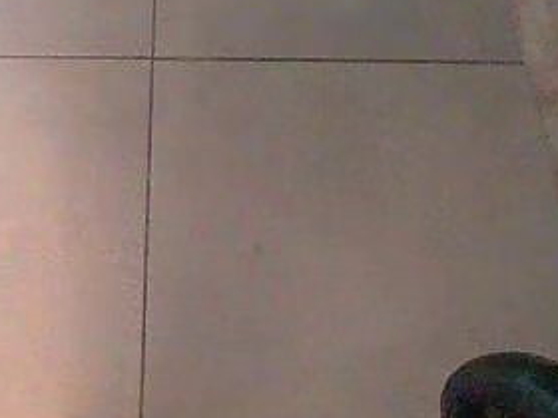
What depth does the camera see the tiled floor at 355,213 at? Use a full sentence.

Relative to the camera, the tiled floor at 355,213 sits at a depth of 62.6 cm.

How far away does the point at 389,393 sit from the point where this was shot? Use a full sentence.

The distance from the camera to the point at 389,393 is 61.3 cm.

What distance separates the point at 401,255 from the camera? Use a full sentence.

By my estimate, the point at 401,255 is 62.8 cm from the camera.

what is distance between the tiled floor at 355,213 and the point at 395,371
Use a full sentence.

The segment joining the tiled floor at 355,213 and the point at 395,371 has a length of 12.3 cm.

